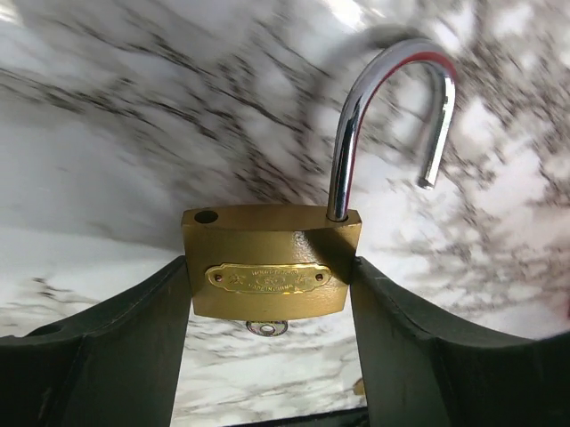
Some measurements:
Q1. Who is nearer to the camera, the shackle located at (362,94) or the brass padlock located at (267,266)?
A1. the shackle

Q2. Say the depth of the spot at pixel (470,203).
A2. approx. 20.0 centimeters

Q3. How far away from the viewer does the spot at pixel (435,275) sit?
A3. approx. 25.8 centimeters

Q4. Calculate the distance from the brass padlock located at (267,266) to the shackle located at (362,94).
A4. approx. 6.8 centimeters

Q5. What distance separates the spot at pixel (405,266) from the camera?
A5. approx. 23.3 centimeters

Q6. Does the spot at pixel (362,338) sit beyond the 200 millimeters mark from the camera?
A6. no

